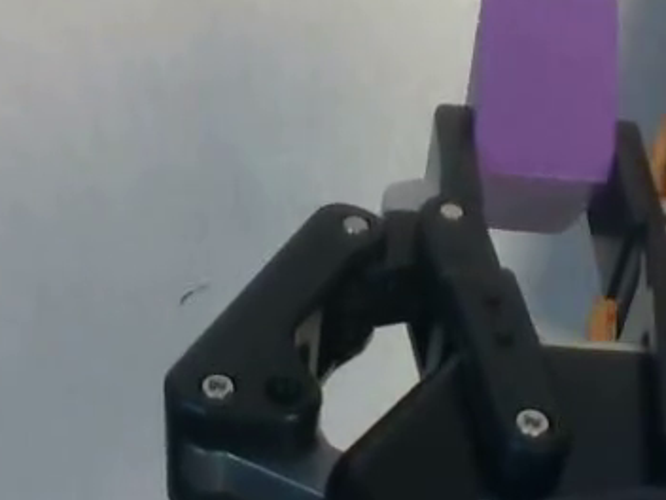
How far is the spot at [159, 245] from me, looking through this camera? I need it in metres. Roughly is fine.

0.46m

What is the direct line distance between the spot at [360, 171] and the spot at [139, 131]? I need it in metres. Roughly is fine.

0.08m

Find the purple block. Give the pixel, then the depth in metres.

[543, 101], 0.22m

